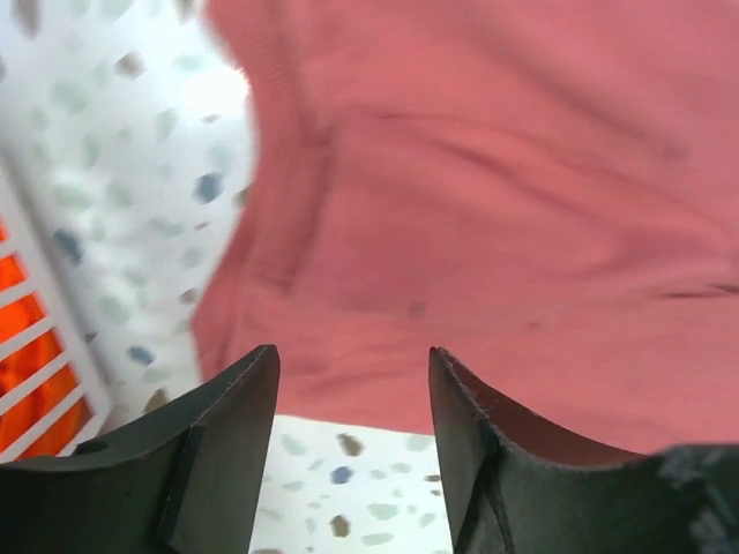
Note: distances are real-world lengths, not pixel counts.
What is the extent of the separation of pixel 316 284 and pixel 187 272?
7.2 cm

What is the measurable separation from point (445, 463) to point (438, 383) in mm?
21

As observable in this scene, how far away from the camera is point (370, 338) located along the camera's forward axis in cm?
25.5

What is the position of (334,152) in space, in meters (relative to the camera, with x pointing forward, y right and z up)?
(0.220, -0.021, 0.063)

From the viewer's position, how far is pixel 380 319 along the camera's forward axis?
0.25 meters

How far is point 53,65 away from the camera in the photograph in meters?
0.21

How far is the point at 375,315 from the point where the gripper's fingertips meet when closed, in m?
0.10

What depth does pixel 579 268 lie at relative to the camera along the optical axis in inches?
9.20

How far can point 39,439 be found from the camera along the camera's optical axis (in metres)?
0.20

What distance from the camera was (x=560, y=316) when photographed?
0.24 metres

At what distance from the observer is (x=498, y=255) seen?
0.23 m

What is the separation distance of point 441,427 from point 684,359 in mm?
195

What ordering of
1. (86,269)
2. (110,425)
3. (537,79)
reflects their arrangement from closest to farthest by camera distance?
1. (537,79)
2. (86,269)
3. (110,425)

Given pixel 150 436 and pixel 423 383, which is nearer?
pixel 150 436

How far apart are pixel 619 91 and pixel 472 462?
19.3cm

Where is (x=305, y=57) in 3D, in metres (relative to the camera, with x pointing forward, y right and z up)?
(0.206, -0.033, 0.103)

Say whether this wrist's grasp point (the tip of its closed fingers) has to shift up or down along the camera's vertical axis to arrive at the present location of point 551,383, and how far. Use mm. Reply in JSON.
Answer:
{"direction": "down", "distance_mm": 34}

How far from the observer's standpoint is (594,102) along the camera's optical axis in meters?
0.21

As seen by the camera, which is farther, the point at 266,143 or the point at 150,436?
the point at 266,143

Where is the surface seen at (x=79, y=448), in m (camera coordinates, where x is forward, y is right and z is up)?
(0.072, -0.048, -0.027)

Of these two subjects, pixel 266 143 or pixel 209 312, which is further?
pixel 209 312

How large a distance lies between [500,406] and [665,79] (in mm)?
190

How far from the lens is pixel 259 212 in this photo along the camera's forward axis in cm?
23.3

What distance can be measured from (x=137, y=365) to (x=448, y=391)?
0.23 meters

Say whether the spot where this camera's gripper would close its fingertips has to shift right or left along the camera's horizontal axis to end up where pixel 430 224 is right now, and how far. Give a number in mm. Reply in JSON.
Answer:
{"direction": "right", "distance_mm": 35}

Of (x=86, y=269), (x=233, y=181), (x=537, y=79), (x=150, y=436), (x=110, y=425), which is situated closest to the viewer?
(x=150, y=436)

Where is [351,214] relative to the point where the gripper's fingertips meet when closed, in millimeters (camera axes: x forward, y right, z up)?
(83, -5, 59)
